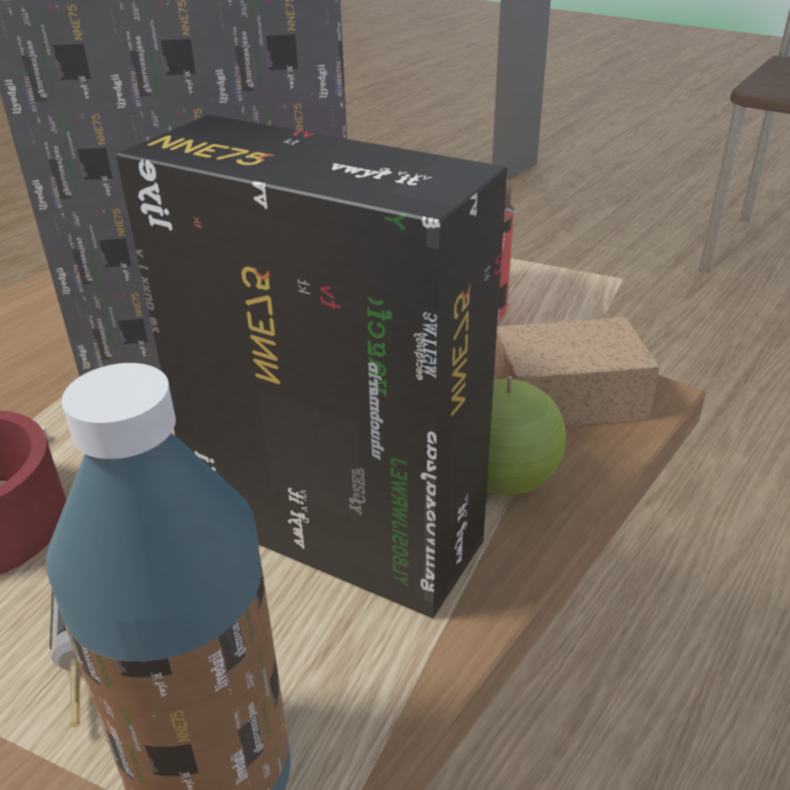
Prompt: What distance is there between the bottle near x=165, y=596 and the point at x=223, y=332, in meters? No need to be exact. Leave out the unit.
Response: 0.16

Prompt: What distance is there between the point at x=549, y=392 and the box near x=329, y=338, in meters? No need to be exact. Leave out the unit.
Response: 0.22

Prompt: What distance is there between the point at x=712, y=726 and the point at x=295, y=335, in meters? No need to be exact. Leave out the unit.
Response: 1.02

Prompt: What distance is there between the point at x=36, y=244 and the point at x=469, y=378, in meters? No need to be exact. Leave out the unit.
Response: 2.34

